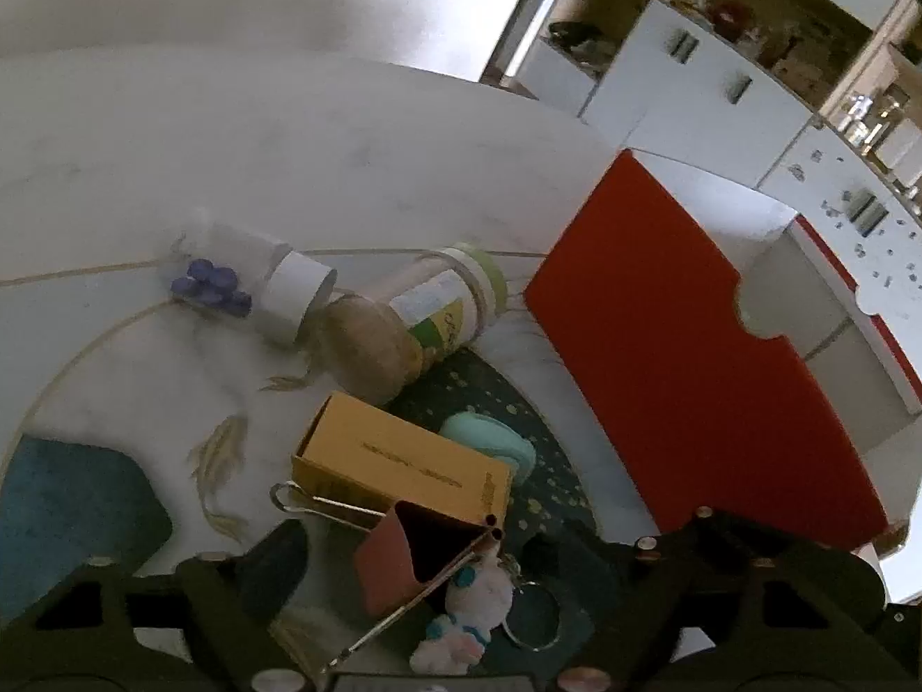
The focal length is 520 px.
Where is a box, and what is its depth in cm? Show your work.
Position in the image: (365, 456)
Opposite edges: (305, 433), (502, 519)
Apparent span = sqrt((502 - 305)^2 + (519 - 433)^2) = 215 px
True span ≈ 7.0 cm
Distance = focal length * true span / apparent span = 520 * 7.0 / 215 = 16.9 cm
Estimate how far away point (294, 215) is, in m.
0.260
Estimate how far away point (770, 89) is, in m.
1.362
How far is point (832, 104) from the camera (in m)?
1.187
